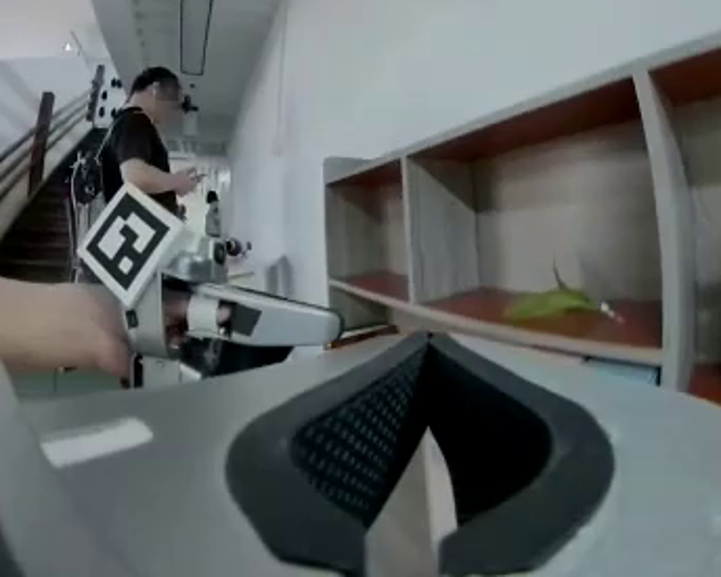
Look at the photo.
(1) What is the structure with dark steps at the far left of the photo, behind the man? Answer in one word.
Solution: Stairs
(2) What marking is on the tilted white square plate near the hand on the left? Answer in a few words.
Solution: A blocky black-and-white marker code
(3) depth from camera for the green leaf near (566, 301)
Reply in plain English.
Solution: Estimated at 11.3 inches.
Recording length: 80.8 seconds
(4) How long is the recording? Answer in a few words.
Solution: 80.8 seconds
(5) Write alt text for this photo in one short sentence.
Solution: A gripper faces open shelves holding a green leaf-like item while a man in a black shirt stands in the background.
(6) Can you tell how far the point at (151, 19) is from the camera? Reply in plain English.
Solution: Estimated at 72.3 inches.
